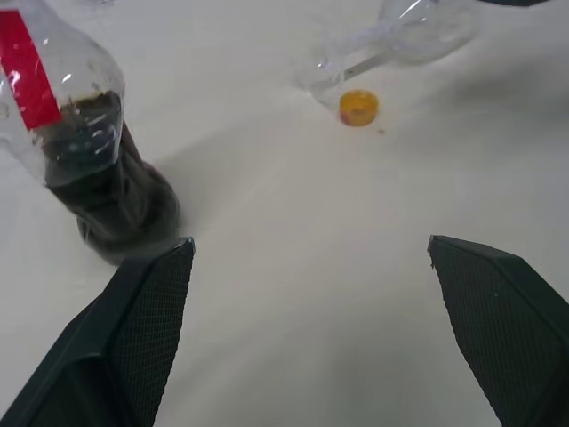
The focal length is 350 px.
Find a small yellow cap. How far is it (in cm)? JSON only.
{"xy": [358, 104], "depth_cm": 26.2}
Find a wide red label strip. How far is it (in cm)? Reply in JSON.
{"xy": [20, 61], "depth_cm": 12.0}
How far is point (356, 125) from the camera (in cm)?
25.8
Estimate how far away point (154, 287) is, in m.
0.07
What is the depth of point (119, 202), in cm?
16.0
